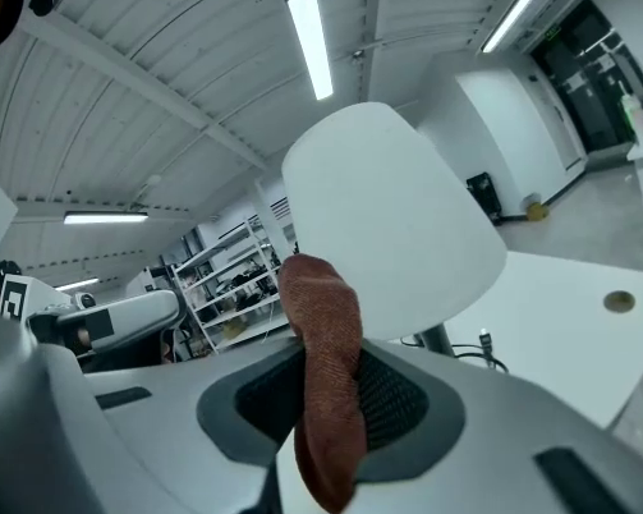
The distance between the lens and pixel [243, 214] is 6.0 metres.
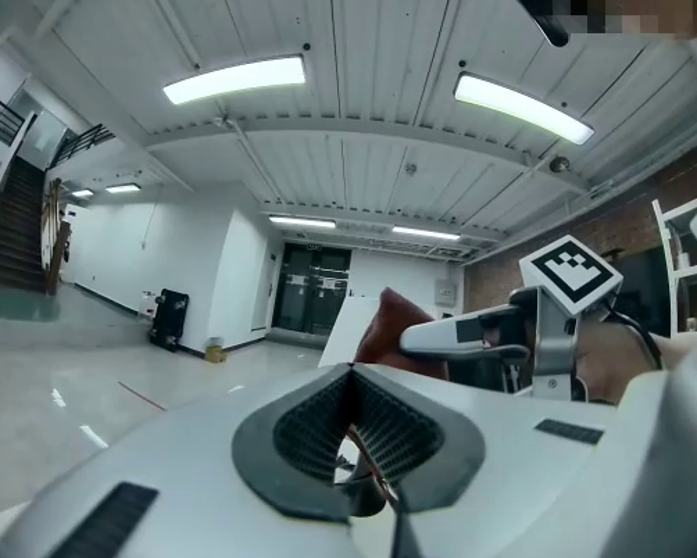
The distance between the lens and the cloth located at [388, 326] is 0.2 metres.
